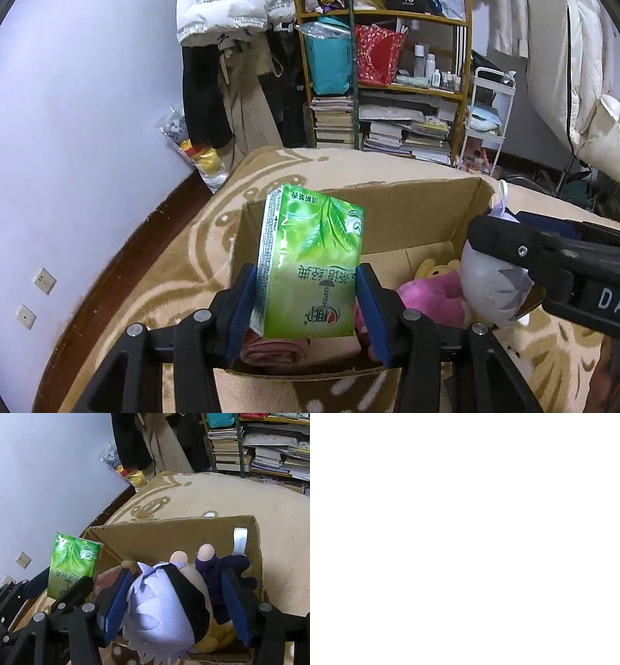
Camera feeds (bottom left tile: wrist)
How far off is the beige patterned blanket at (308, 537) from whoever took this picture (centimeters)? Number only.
22.7
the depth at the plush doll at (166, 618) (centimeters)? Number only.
10.1
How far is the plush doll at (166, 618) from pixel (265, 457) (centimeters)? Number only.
100.6
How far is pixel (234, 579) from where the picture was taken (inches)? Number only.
3.8
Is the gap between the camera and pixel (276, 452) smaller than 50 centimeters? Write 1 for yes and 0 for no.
0
